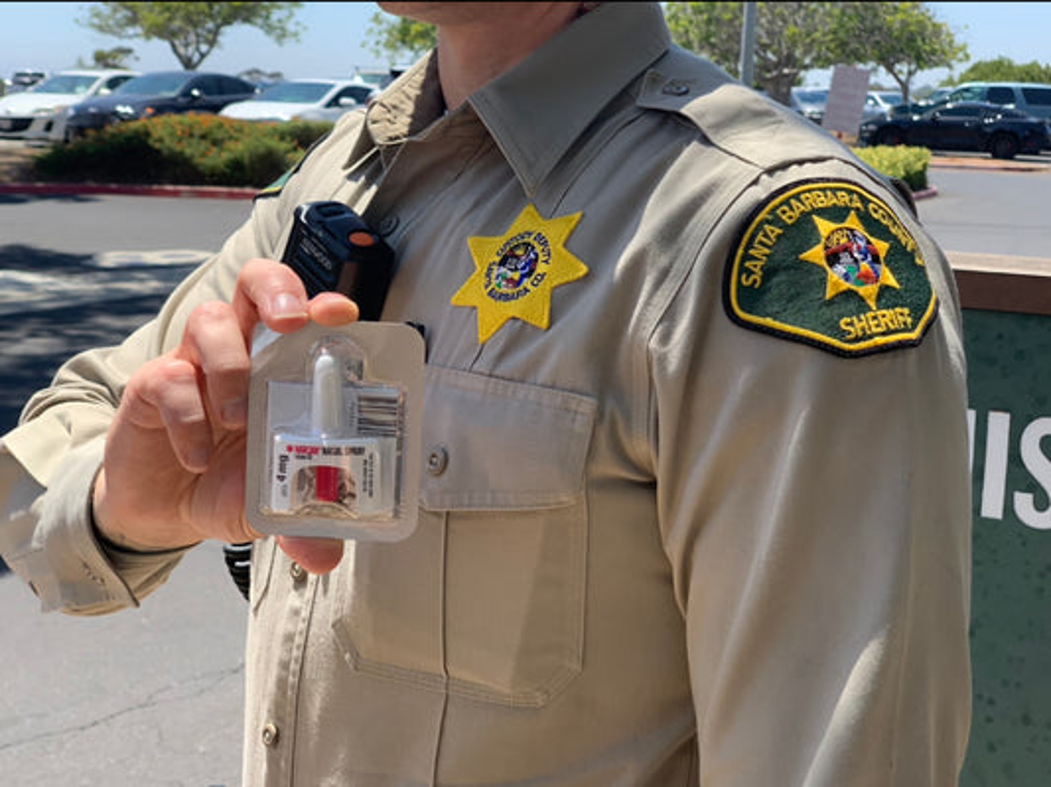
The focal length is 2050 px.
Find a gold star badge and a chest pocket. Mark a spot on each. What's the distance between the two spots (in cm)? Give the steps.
Gold star badge: pixel (519, 271), depth: about 104.7 cm
Chest pocket: pixel (480, 549), depth: about 105.7 cm
Offset in the image plane: about 14.5 cm
Depth offset = 105.7 - 104.7 = 1.0 cm
Distance = sqrt(offset in the image plane^2 + depth offset^2) = sqrt(14.5^2 + 1.0^2) = 14.5 cm
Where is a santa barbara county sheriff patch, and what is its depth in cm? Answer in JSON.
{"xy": [831, 273], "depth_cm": 97.6}
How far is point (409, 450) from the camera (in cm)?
101.2
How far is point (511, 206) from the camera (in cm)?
109.2
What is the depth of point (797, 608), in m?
0.952
